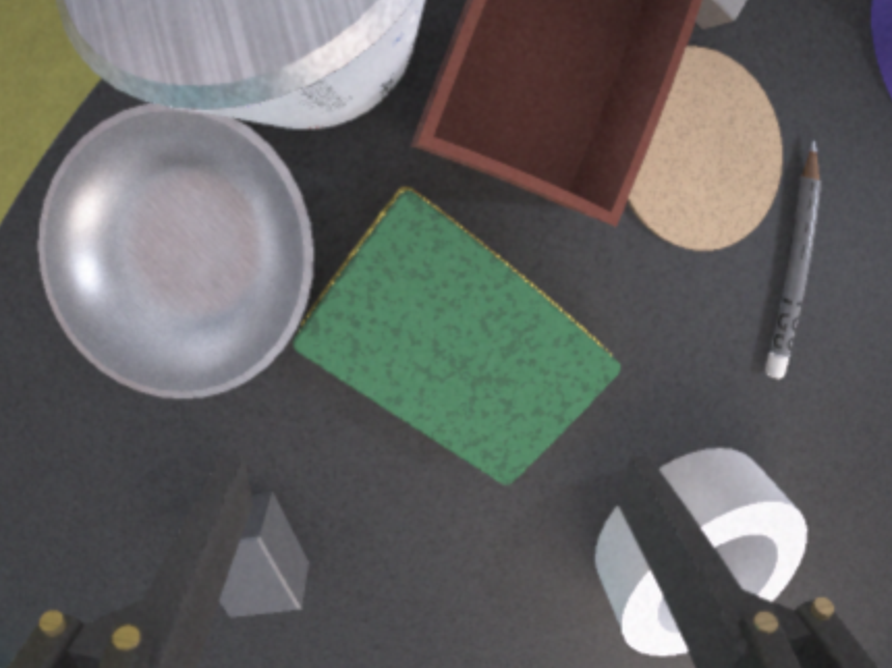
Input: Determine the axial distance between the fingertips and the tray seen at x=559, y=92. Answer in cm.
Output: 9.8 centimeters
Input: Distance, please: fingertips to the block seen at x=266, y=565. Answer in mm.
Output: 133 millimeters
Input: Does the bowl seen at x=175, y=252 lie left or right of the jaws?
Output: Left
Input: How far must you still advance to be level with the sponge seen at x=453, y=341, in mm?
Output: 74 millimeters
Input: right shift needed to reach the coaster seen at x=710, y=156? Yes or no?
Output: Yes
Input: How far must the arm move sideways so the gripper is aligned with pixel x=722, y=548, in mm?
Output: Right 192 millimeters
